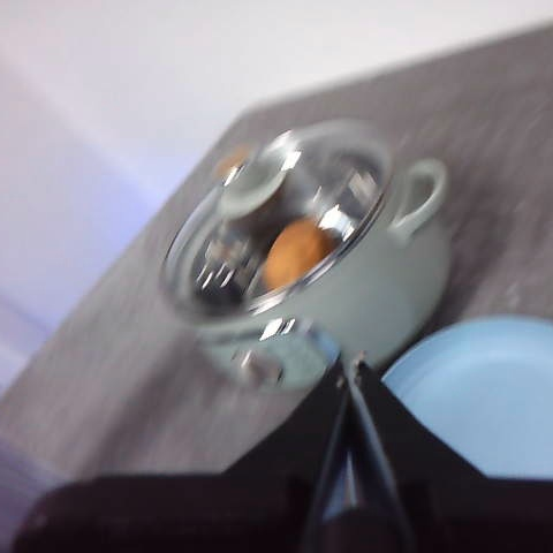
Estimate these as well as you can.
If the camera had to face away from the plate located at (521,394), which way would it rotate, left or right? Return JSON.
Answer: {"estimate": "left"}
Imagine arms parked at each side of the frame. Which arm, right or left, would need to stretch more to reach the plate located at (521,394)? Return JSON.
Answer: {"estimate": "left"}
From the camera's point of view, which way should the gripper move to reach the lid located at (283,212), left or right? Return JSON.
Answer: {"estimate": "left"}
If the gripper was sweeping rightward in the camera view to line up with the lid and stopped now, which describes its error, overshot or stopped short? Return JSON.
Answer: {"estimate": "overshot"}
